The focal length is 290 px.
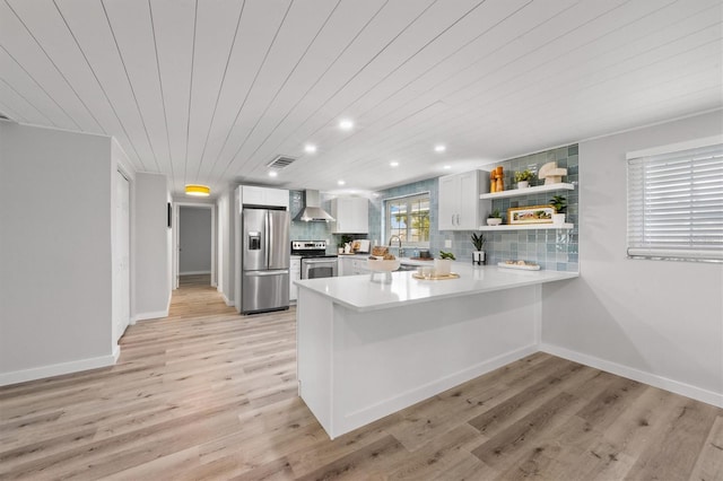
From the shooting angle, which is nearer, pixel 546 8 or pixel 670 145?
pixel 546 8

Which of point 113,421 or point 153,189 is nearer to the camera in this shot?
point 113,421

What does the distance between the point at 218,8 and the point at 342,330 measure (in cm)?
178

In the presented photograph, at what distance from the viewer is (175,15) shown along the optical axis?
131cm

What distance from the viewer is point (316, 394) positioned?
2.07 metres

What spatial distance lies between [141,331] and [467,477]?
4.32 m

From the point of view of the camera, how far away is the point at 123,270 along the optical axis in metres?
3.84

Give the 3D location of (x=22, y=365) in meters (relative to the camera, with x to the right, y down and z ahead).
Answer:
(-3.01, 1.11, 2.61)

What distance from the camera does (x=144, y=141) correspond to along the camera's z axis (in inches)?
121

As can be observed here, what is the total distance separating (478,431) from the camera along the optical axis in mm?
1946

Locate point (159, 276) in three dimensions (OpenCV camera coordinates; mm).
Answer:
(-3189, 563, 4641)

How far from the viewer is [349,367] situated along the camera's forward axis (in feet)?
6.40

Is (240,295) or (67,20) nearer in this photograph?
(67,20)

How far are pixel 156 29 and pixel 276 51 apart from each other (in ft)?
1.81

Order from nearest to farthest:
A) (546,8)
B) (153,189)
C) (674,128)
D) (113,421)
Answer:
(546,8) < (113,421) < (674,128) < (153,189)

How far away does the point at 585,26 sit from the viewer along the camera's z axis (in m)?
1.38

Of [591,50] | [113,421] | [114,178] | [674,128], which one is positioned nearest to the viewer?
[591,50]

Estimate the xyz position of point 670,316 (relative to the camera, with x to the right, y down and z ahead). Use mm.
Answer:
(2638, 651, 2506)

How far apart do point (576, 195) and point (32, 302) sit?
17.5 feet

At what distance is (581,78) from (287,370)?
3232mm

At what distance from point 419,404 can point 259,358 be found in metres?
1.74

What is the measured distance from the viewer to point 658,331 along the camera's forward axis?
2574mm

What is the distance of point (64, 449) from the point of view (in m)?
1.76
